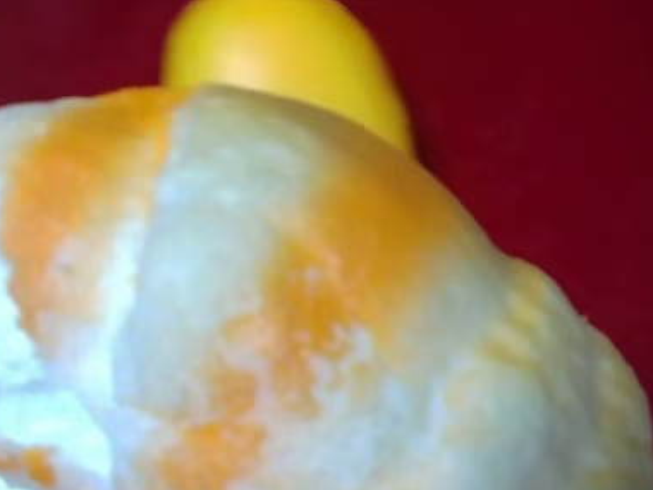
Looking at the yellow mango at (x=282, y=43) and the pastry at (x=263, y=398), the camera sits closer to the pastry.
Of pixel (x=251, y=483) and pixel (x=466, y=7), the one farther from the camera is pixel (x=466, y=7).
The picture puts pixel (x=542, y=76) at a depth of 28.1 centimeters.
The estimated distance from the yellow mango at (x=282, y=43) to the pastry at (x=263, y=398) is 16.5 centimeters.
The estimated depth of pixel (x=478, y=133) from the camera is 28.4 centimeters.
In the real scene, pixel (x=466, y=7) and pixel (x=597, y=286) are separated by 8.5 centimeters, point to point.
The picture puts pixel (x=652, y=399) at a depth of 29.9 centimeters.
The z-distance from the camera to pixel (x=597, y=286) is 29.2 centimeters.
